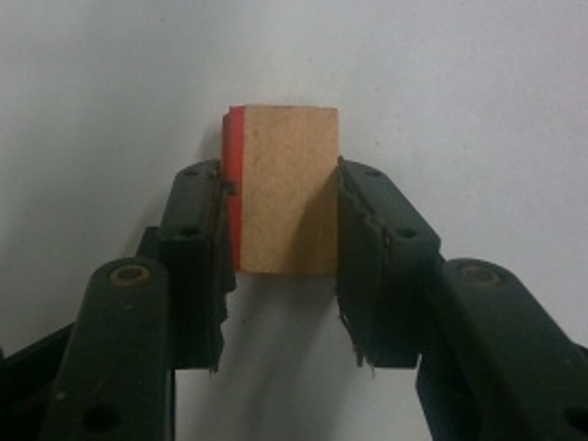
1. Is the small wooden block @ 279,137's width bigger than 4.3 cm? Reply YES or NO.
NO
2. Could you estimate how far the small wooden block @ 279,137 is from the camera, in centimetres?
8.7 cm
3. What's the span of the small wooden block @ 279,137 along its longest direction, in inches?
1.2 in
